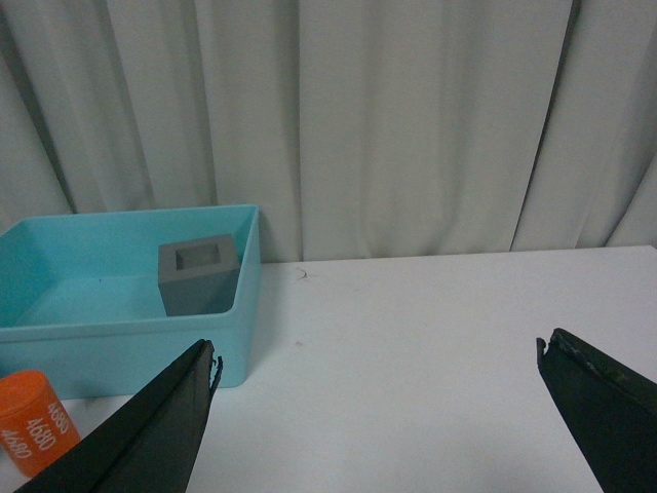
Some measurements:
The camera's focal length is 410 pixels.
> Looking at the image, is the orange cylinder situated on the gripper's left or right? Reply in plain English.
For alignment with the orange cylinder, the direction of travel is left.
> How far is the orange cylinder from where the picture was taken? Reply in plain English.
The camera is separated from the orange cylinder by 317mm.
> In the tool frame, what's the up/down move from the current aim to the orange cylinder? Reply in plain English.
In the wrist camera image, the vertical offset of the orange cylinder from the gripper's pointing line is 210mm down.
